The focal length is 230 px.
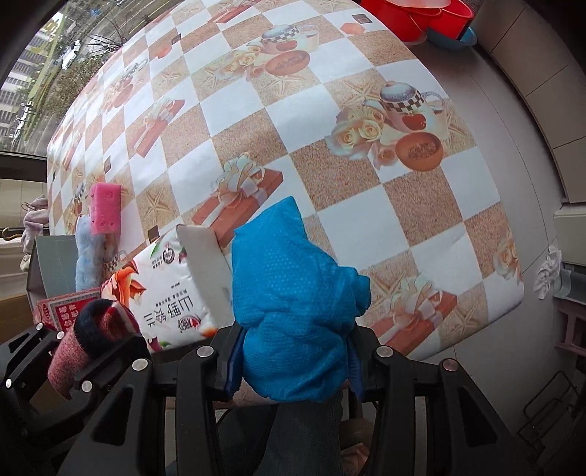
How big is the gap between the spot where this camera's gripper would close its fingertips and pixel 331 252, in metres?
0.084

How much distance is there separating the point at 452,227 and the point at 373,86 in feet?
0.533

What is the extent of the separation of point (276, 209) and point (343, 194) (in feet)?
0.390

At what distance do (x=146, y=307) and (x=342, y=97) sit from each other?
0.270m

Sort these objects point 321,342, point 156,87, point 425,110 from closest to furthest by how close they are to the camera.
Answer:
point 321,342 < point 425,110 < point 156,87

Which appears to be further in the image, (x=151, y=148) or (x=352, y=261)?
(x=151, y=148)

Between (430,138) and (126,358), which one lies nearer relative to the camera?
(126,358)

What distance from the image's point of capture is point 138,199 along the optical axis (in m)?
0.234

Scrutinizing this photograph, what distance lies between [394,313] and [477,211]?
0.133 metres

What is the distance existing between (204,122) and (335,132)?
0.481 ft

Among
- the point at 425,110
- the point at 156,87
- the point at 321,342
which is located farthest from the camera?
the point at 156,87

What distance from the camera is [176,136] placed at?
8.63 inches

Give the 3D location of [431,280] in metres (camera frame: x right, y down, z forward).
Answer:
(0.126, 0.028, 0.181)

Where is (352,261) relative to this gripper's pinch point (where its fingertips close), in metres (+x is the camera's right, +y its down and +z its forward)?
(0.049, -0.027, 0.067)

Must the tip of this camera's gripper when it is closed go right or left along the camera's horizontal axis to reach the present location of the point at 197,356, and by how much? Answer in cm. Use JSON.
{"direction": "left", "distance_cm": 3.8}

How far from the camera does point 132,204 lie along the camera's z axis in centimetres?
23.6

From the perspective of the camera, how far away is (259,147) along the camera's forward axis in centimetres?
20.3

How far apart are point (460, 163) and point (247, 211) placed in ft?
0.719

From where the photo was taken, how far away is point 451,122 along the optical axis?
6.52 inches

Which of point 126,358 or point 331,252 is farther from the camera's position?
point 331,252

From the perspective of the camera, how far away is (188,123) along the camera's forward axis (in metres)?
0.216

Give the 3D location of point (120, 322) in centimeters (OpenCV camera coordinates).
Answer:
(-9.6, 3.9, 9.2)

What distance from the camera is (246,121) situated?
20.3 centimetres

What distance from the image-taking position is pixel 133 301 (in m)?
0.166

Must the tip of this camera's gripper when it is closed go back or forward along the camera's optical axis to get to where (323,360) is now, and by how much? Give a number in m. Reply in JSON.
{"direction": "back", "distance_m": 0.058}

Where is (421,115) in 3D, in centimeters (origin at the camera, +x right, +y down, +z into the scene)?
(12.7, -13.6, 17.3)

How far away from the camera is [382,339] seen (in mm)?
188
